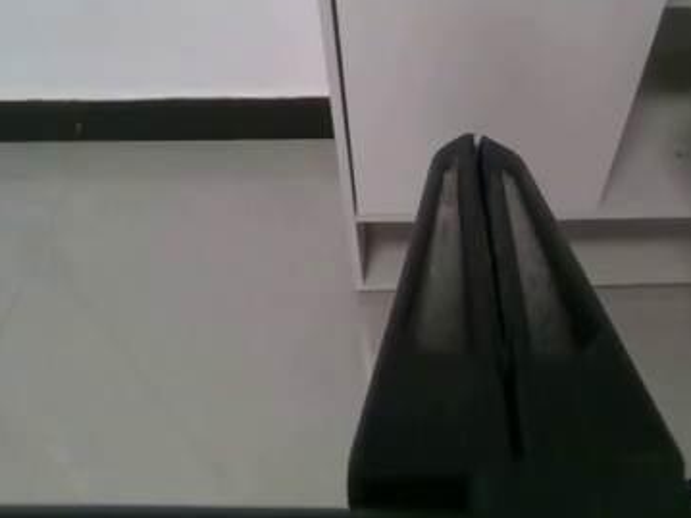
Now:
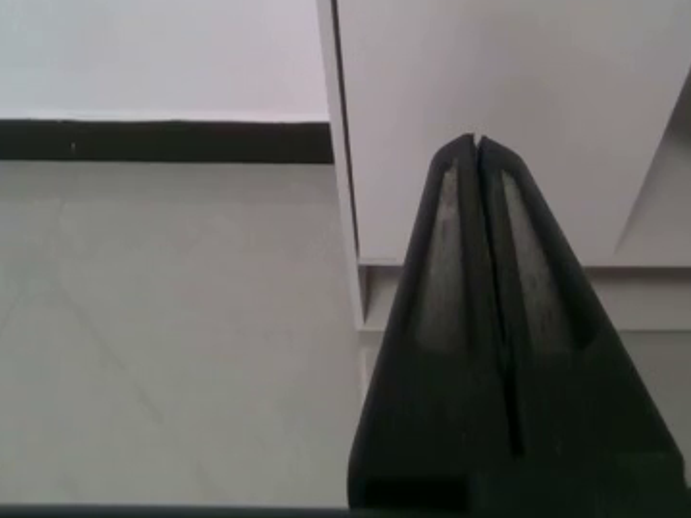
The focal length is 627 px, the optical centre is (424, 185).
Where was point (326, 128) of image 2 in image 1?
[325, 102]
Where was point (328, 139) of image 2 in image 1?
[327, 113]
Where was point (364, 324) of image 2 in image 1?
[364, 284]
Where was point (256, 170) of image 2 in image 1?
[256, 145]
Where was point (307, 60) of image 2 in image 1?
[302, 35]
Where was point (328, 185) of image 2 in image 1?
[328, 159]
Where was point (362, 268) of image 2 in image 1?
[361, 226]
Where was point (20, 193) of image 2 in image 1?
[28, 172]
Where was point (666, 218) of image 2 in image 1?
[647, 173]
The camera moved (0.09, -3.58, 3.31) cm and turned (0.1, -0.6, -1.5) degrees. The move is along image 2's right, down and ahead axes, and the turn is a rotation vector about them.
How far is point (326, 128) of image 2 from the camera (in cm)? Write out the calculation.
Same point in image 1: (325, 102)
Lens distortion: small
Corrected for the turn = (325, 102) rotated by (-0.1, 0.6, 1.5) degrees = (334, 101)
Parallax in y = 101 - 128 = -27 px
Pixels from centre = 101 - 185 = -84 px
Depth = (focal length · move down - pixels from centre · move ahead) / parallax = (627 · (-3.58) - (-84) · 3.31) / (-27) = (-2244.66 - (-278.04)) / (-27) = -1966.62 / (-27) = 72.8 cm
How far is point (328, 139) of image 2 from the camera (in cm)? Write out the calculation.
Same point in image 1: (327, 113)
Lens distortion: small
Corrected for the turn = (327, 113) rotated by (-0.1, 0.6, 1.5) degrees = (336, 112)
Parallax in y = 112 - 139 = -27 px
Pixels from centre = 112 - 185 = -73 px
Depth = (focal length · move down - pixels from centre · move ahead) / parallax = (627 · (-3.58) - (-73) · 3.31) / (-27) = (-2244.66 - (-241.63)) / (-27) = -2003.03 / (-27) = 74.2 cm
